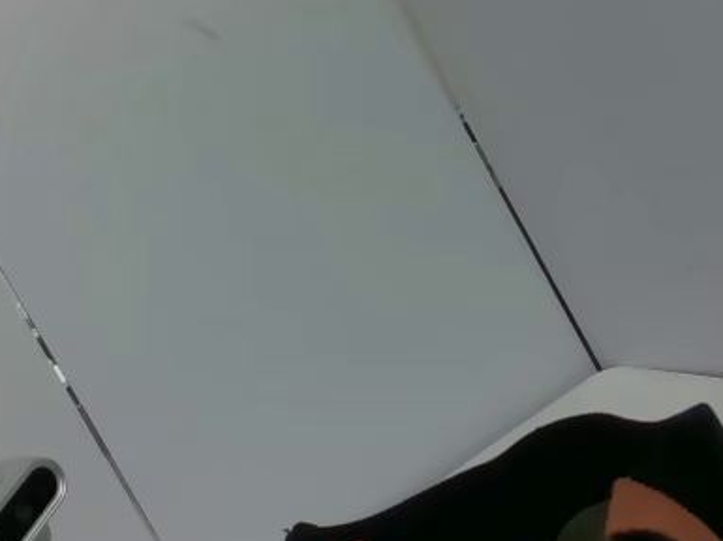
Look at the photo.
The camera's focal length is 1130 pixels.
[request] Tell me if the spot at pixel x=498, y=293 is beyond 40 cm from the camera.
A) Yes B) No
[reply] A
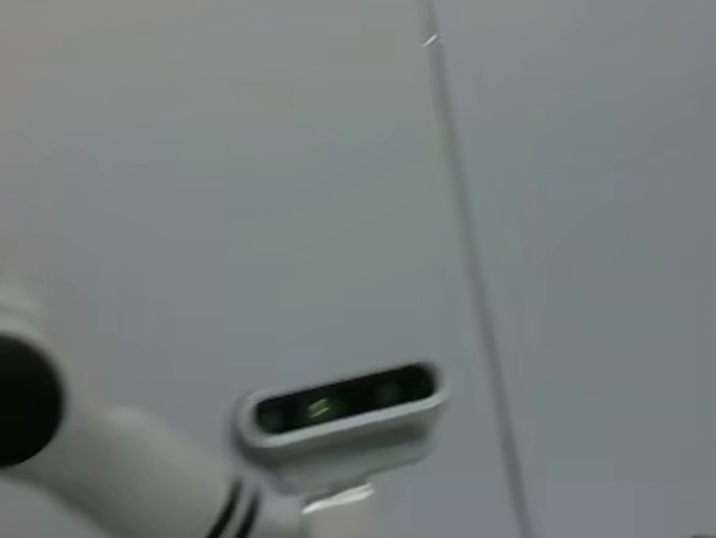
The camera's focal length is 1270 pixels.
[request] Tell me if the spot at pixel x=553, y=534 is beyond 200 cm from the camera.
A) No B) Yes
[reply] A
